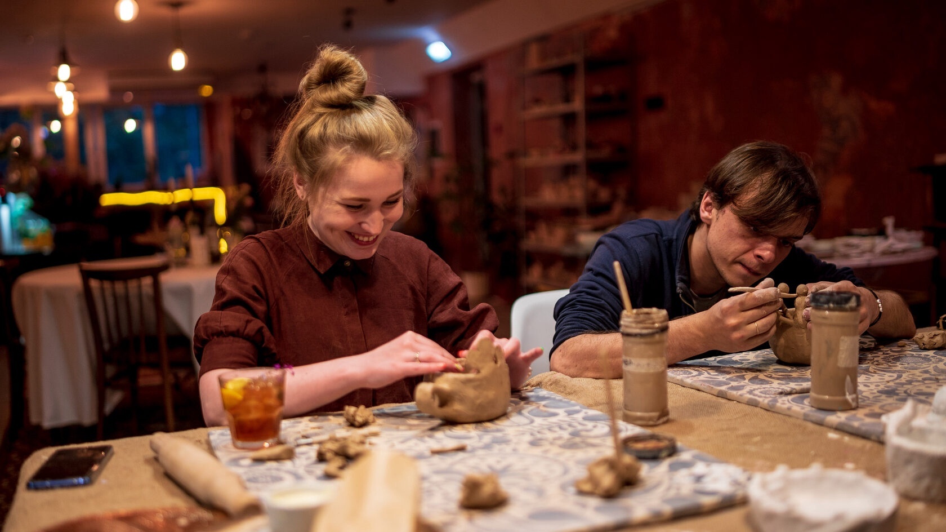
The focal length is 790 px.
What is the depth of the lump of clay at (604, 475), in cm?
91.4
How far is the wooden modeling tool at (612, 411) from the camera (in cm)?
94.8
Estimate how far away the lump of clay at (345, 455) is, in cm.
105.0
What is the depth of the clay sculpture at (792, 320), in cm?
155.3
